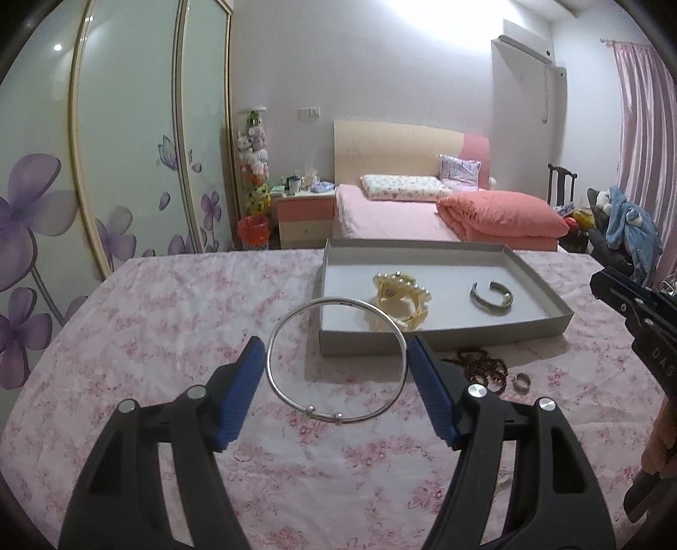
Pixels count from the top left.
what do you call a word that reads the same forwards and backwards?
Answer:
a palindrome
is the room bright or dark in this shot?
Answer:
fairly bright, with a glare high on the wall
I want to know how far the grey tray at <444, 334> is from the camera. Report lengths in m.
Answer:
The camera depth at the grey tray at <444, 334> is 0.232 meters.
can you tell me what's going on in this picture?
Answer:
a gripper is holding a thin silver bangle over a table with a shallow tray and some jewelry, with a bedroom behind it.
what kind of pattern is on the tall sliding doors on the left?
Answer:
they have big purple flowers on a pale greenish background.
